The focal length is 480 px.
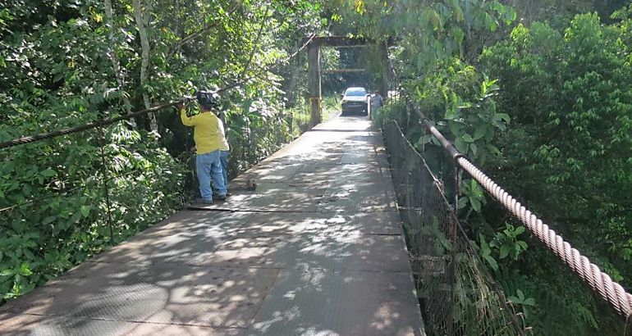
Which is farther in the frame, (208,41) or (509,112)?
(208,41)

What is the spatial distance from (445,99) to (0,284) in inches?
201

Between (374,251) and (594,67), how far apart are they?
409cm

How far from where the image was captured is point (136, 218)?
559cm

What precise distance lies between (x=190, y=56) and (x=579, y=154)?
6.74 metres

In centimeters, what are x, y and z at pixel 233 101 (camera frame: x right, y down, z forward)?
(-147, -119, 848)

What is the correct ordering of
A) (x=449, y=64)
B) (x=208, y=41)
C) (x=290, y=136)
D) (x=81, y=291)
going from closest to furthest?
(x=81, y=291) < (x=449, y=64) < (x=208, y=41) < (x=290, y=136)

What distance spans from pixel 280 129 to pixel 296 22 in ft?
9.35

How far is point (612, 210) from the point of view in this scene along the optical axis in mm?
6160

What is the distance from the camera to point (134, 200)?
18.6 ft

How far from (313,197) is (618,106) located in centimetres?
387

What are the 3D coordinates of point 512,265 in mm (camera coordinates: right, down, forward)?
(2515, 1244, 6086)

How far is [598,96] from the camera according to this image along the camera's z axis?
5.80 m

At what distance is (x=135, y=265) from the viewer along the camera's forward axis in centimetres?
383

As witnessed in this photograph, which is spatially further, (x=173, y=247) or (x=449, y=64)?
(x=449, y=64)

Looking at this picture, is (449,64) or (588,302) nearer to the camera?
(588,302)

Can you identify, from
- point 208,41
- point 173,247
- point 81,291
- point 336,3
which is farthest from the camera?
point 208,41

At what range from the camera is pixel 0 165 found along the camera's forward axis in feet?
15.4

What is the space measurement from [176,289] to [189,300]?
0.72 ft

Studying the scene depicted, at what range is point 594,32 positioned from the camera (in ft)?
20.0

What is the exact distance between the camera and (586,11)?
10430 millimetres

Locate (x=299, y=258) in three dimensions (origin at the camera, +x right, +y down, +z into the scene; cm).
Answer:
(-14, 76, 397)

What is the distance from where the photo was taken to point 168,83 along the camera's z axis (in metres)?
6.99
